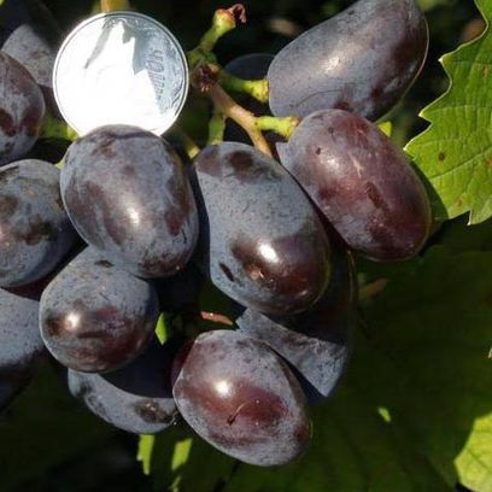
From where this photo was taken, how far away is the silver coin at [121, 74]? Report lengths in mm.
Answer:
342 mm
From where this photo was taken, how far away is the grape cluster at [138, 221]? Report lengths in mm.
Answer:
312 mm
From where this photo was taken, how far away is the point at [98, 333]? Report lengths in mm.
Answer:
319 mm
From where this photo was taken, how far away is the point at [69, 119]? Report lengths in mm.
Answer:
338 mm
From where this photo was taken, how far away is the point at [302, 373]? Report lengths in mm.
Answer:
344 mm
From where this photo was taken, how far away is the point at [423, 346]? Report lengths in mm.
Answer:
432 mm
